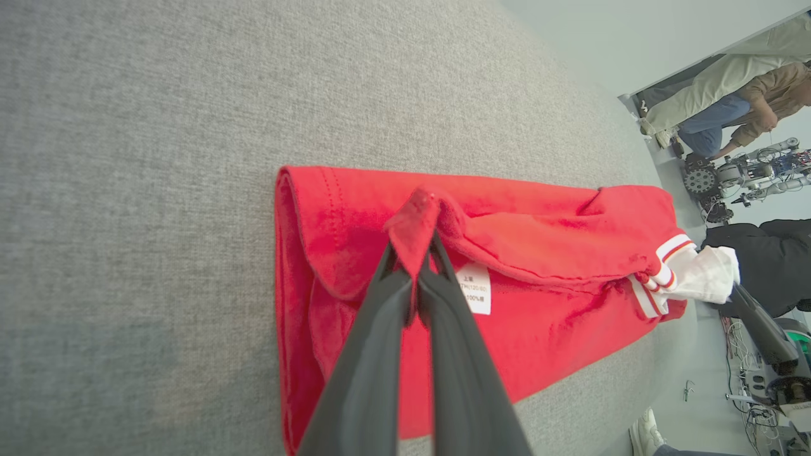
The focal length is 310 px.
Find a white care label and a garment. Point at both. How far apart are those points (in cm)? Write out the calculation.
White care label: at (474, 274), depth ≈ 15.6 cm
Garment: at (578, 247), depth ≈ 21.4 cm
Offset in the image plane ≈ 8.7 cm
Depth offset = 21.4 − 15.6 = 5.8 cm
Total distance = √(offset in the image plane² + depth offset²) = √(8.7² + 5.8²) = 10.5 cm
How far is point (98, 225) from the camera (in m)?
0.092
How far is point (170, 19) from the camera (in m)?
0.116
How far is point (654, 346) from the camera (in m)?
0.356
